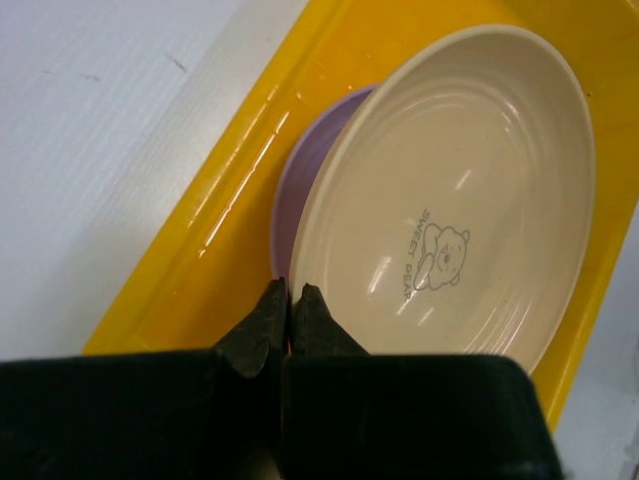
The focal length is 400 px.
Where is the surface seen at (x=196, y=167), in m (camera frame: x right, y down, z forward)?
(-0.069, -0.041, 0.227)

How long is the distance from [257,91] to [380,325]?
11.9cm

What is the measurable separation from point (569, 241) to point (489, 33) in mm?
134

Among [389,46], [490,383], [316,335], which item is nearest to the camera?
[490,383]

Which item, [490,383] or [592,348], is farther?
[592,348]

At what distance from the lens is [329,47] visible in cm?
25.7

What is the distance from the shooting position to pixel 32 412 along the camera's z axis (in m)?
0.031

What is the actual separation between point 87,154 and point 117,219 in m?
0.036

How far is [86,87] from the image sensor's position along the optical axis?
20.9 centimetres

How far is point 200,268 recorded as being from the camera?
22.4cm

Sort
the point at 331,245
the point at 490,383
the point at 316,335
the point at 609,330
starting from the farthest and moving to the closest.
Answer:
the point at 609,330, the point at 331,245, the point at 316,335, the point at 490,383

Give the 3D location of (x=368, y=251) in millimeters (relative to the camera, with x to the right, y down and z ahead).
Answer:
(20, 5, 169)

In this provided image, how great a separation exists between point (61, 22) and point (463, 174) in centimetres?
21.7

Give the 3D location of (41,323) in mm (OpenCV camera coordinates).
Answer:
(-137, 41, 197)

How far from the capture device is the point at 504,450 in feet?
0.096

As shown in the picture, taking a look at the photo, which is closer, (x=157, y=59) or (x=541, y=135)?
(x=541, y=135)

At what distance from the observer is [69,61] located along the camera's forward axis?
206 millimetres

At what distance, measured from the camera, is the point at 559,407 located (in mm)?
238

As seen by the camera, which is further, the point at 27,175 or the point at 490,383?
the point at 27,175

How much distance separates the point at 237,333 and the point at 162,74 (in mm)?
184

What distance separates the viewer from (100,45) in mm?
212

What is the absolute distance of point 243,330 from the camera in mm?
96

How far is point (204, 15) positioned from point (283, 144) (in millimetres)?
85
